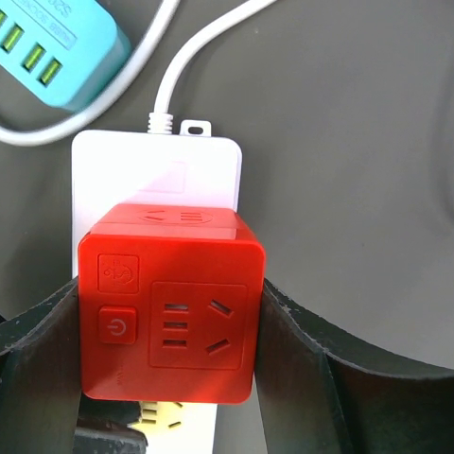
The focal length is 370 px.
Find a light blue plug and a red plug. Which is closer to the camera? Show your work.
Light blue plug: at (63, 47), depth ≈ 16.2 cm
Red plug: at (173, 274), depth ≈ 11.5 cm
Depths: 11.5 < 16.2
Closer to the camera: red plug
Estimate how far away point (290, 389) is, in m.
0.095
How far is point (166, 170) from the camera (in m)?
0.167
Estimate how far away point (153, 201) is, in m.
0.170
